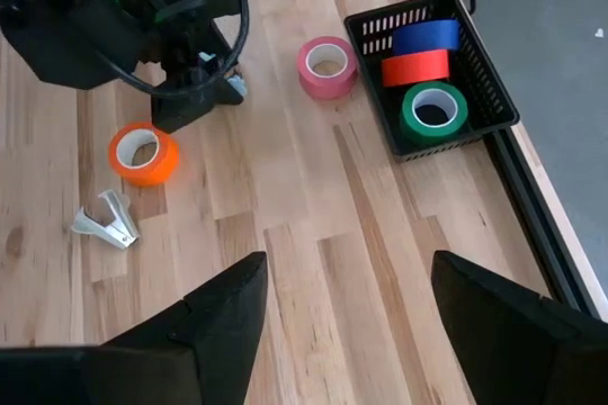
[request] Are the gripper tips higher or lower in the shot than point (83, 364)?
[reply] Higher
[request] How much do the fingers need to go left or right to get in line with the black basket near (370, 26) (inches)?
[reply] 1.6 inches right
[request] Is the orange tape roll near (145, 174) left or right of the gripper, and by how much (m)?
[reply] 0.177 metres left
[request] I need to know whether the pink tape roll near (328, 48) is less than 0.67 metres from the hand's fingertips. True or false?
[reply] True
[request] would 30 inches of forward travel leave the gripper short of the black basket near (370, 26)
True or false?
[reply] False
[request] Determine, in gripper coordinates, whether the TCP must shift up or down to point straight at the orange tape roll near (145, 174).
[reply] Down
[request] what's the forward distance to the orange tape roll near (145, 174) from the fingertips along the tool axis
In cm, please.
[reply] 23.6 centimetres
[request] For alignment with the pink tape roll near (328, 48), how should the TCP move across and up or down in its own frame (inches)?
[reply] 0.1 inches left / 2.9 inches up
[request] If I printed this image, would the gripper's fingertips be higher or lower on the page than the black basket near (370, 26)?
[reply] Lower
